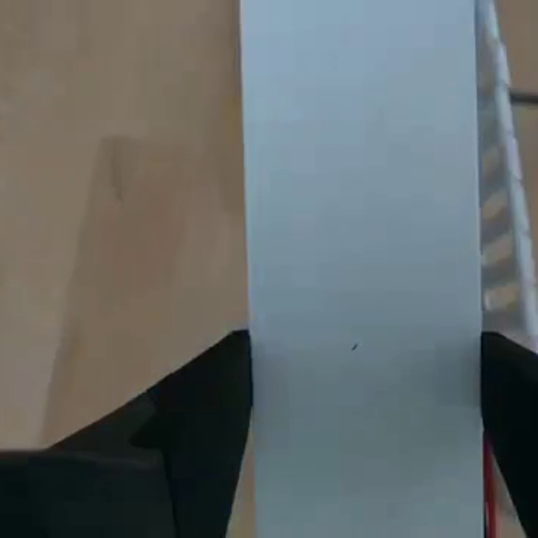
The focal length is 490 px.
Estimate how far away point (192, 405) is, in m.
0.070
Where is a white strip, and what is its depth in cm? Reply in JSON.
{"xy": [360, 65], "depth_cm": 10.3}
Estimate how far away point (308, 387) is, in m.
0.101
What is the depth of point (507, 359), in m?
0.089
